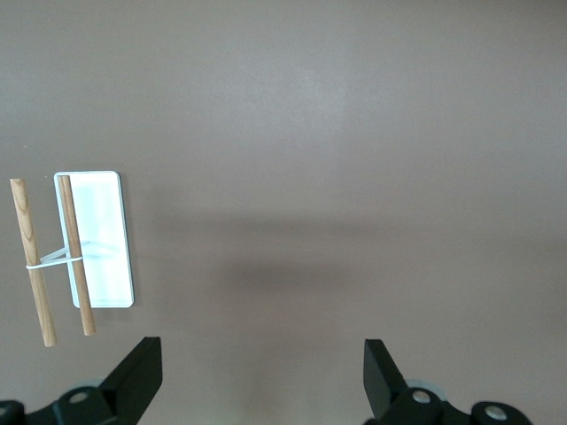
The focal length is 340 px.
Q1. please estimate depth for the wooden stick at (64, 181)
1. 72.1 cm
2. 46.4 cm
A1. 2

